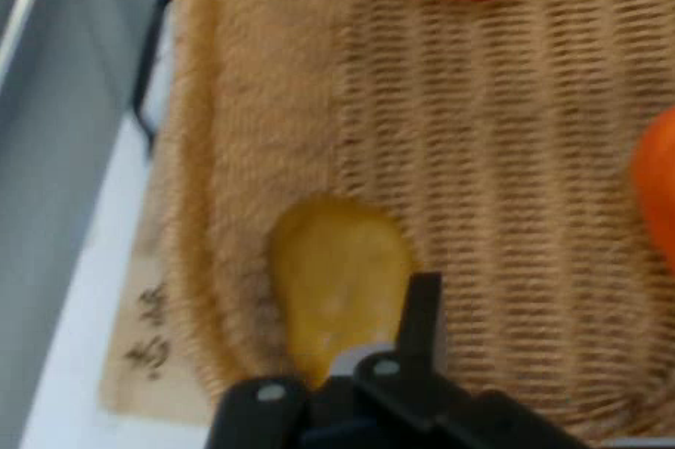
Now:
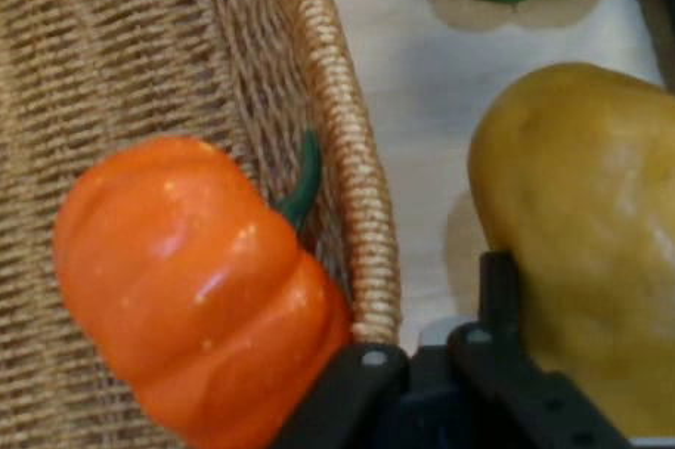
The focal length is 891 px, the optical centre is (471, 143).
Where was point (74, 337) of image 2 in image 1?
[579, 224]
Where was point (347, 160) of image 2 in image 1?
out of view
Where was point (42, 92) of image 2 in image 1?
[568, 50]
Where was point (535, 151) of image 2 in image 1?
out of view
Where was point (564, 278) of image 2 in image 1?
out of view
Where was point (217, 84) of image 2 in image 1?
out of view
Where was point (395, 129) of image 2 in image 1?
out of view
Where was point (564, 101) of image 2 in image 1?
out of view
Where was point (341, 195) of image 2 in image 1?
out of view
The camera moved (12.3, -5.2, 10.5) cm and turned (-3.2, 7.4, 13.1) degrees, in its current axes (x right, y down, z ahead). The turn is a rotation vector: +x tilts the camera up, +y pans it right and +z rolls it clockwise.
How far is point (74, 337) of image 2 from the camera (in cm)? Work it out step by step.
In image 1: (579, 224)
Lens distortion: small
With the camera's turn undone = (579, 224) rotated by (3.2, -7.4, -13.1) degrees = (474, 161)
Parallax in x = 474 - 74 = 400 px
Pixels from centre = 474 - 471 = 3 px
Depth = (focal length * move right - pixels from centre * move ahead) / parallax = (891 * 12.3 - 3 * 10.5) / 400 = (10959.3 - 31.5) / 400 = 10927.8 / 400 = 27.3 cm
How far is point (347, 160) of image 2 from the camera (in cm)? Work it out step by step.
In image 1: out of view, so can't triangulate
Estimated depth: about 21.8 cm
